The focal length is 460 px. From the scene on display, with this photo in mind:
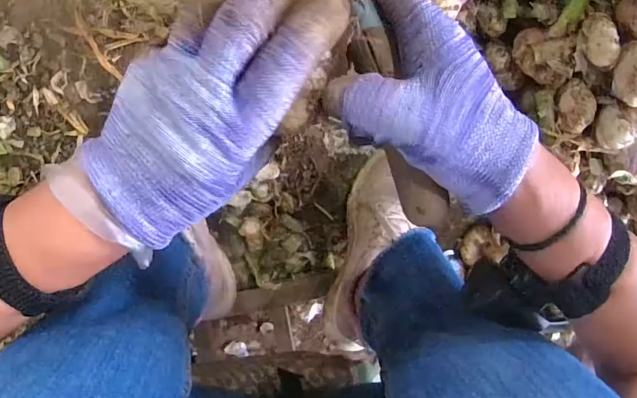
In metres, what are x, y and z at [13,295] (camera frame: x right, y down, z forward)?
(-0.155, 0.053, 0.197)

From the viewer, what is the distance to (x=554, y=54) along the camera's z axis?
1.315 feet

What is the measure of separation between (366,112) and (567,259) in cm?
13.4

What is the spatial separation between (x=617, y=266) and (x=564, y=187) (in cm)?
6.1

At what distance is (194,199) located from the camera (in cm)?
20.8

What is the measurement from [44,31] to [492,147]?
461 mm

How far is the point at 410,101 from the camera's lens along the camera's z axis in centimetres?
19.1

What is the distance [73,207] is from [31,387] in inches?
3.46

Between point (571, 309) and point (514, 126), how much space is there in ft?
0.372

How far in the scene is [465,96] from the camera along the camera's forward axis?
7.64 inches

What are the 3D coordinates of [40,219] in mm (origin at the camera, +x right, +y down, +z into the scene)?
(-139, 11, 201)

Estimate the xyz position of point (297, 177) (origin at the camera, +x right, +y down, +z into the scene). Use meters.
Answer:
(-0.024, -0.025, 0.536)

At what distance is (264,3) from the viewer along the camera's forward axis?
0.571 feet

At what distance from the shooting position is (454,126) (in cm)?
19.2

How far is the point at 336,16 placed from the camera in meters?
0.184

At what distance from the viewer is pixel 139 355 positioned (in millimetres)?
216

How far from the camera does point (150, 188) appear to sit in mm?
198
